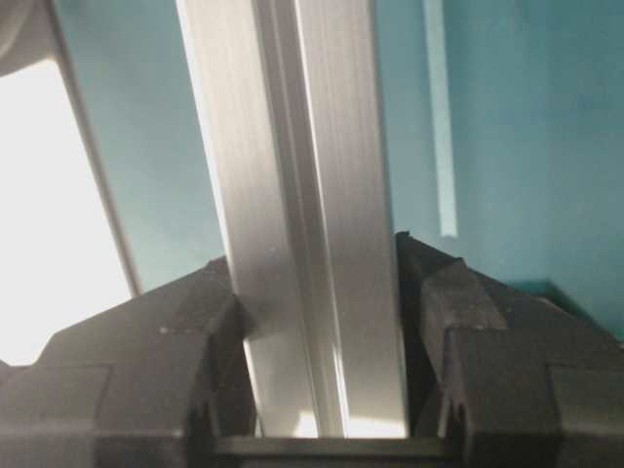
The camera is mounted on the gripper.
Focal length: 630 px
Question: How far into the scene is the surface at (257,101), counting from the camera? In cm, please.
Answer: Roughly 9.8cm from the viewpoint.

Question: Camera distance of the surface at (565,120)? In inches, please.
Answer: 18.1in, roughly.

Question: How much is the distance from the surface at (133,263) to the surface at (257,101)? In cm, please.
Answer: 48.9cm

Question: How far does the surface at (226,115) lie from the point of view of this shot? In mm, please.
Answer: It's 99mm away.

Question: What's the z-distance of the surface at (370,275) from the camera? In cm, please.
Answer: 10.8cm, roughly.

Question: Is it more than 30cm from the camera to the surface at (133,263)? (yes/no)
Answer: yes

